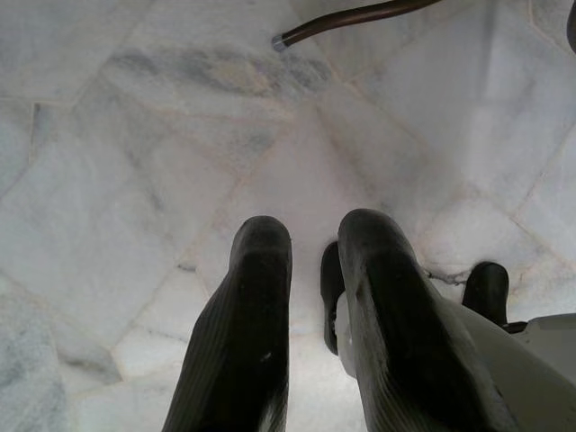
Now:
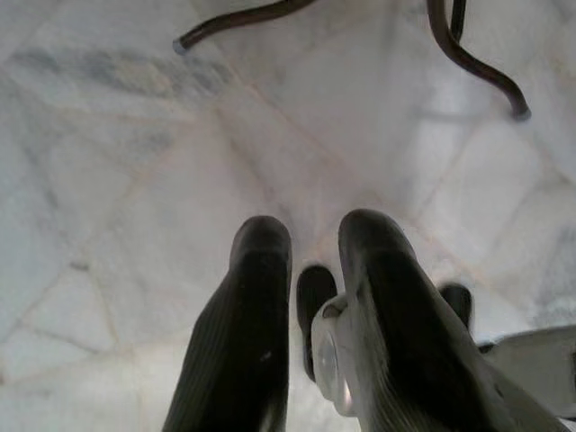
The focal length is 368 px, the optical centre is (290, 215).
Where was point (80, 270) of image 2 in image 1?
[187, 271]
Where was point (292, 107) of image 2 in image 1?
[391, 104]
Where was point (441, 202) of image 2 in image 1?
[541, 197]
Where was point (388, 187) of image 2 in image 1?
[488, 183]
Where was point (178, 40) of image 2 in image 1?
[278, 39]
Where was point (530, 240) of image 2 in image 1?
out of view
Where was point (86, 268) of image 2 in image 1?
[193, 269]
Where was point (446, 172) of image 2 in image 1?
[546, 166]
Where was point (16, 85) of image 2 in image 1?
[115, 88]
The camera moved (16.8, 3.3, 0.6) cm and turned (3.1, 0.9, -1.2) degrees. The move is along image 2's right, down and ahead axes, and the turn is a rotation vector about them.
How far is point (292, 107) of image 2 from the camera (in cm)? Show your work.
In image 1: (391, 104)
Lens distortion: small
With the camera's turn undone = (391, 104) rotated by (-3.1, -0.9, 1.2) degrees = (385, 128)
Disparity in x = 385 - 292 = 93 px
Pixels from centre = 385 - 290 = 95 px
Depth = (focal length × move right - pixels from centre × move ahead) / disparity = (368 × 16.8 - 95 × 0.6) / 93 = (6182.4 - 57) / 93 = 6125.4 / 93 = 65.9 cm
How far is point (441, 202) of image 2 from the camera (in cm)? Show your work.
In image 1: (541, 197)
Lens distortion: small
With the camera's turn undone = (541, 197) rotated by (-3.1, -0.9, 1.2) degrees = (533, 222)
Disparity in x = 533 - 441 = 92 px
Pixels from centre = 533 - 290 = 243 px
Depth = (focal length × move right - pixels from centre × move ahead) / disparity = (368 × 16.8 - 243 × 0.6) / 92 = (6182.4 - 145.8) / 92 = 6036.6 / 92 = 65.6 cm
